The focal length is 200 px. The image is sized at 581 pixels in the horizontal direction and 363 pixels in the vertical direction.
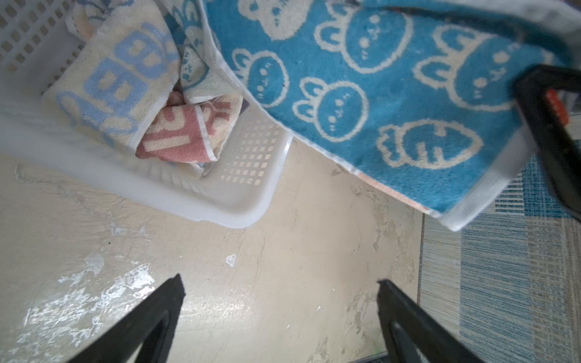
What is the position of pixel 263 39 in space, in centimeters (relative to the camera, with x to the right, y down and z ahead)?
(-1.2, -9.5, 15.2)

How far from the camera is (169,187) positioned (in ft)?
0.549

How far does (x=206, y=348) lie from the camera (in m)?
0.275

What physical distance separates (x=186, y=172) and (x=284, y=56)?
0.517 feet

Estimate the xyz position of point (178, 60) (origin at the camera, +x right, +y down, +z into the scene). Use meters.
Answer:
(-0.108, -0.115, 0.217)

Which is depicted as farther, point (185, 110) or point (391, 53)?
point (185, 110)

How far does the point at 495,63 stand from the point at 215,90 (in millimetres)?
217

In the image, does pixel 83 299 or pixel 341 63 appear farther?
pixel 83 299

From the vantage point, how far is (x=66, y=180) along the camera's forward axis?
20.2 cm

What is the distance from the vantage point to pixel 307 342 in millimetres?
384

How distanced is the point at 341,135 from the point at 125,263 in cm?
26.1

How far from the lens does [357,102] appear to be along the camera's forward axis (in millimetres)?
142

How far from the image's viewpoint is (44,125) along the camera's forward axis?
0.136 m

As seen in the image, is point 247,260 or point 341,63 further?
point 247,260

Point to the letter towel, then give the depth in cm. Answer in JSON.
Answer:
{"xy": [126, 79], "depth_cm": 17.9}

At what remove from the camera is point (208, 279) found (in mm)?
281

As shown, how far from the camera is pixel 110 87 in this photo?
0.175 m

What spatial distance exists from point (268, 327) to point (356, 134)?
33.0 cm
